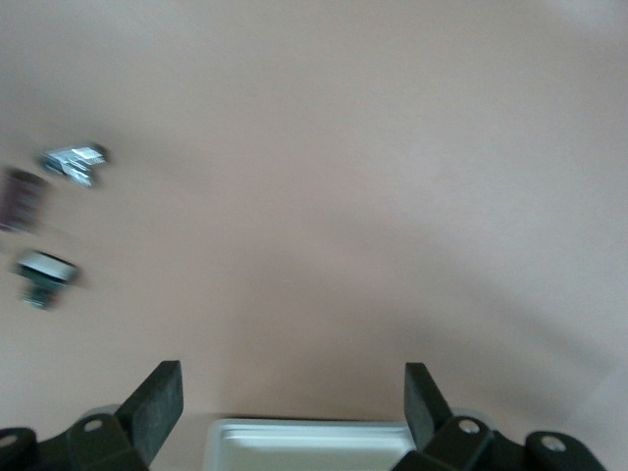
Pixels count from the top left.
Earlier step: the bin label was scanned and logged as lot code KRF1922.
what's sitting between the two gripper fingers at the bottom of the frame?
A pale, white-rimmed tray or container, partly cut off by the frame, is between the fingers.

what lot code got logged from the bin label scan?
The logged lot code was KRF1922.

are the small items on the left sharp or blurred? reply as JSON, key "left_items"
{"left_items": "blurred"}

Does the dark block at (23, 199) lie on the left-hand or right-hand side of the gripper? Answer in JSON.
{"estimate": "left"}

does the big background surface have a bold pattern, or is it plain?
It's plain beige with no bold pattern, just soft shading across it.

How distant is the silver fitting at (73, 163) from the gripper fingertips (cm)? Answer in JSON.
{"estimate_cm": 35.2}

